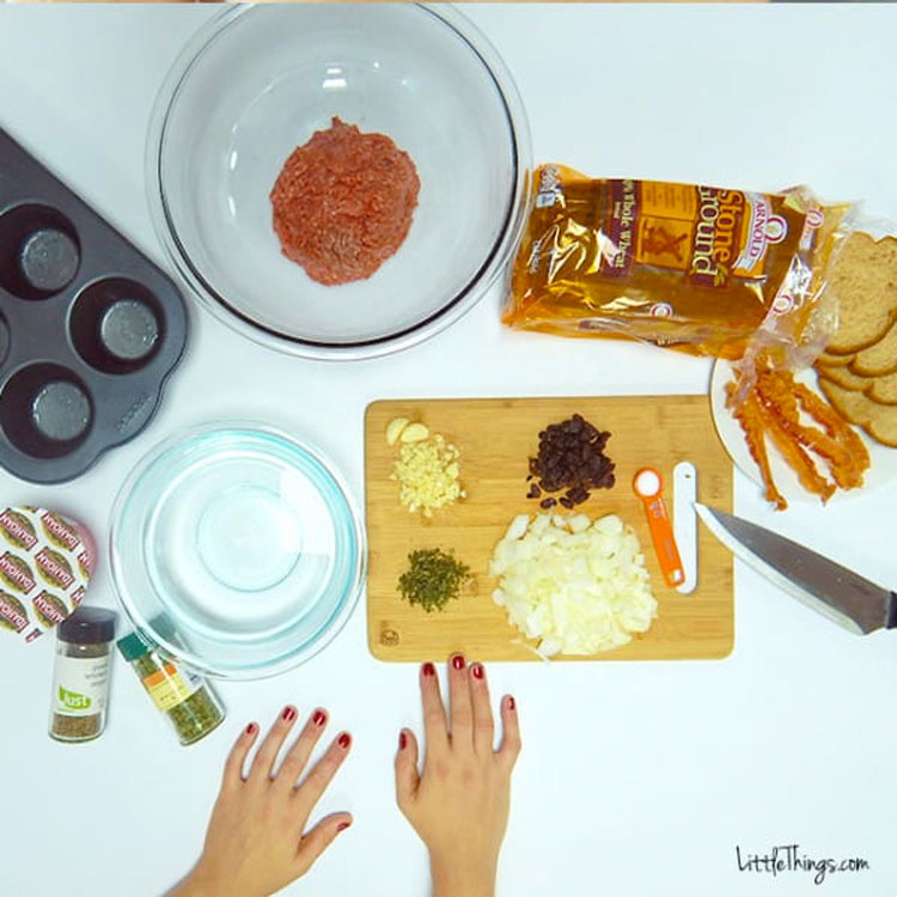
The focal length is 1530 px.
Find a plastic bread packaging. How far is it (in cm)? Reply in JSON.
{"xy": [677, 264], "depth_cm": 118.4}
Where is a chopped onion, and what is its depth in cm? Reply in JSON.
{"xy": [573, 583], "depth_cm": 128.3}
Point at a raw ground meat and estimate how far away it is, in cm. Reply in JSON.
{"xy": [345, 202], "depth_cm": 120.8}
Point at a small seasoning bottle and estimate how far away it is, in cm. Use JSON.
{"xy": [81, 675], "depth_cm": 128.8}
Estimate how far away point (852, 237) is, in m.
1.250
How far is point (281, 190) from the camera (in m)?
1.228
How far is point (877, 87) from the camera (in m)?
1.284
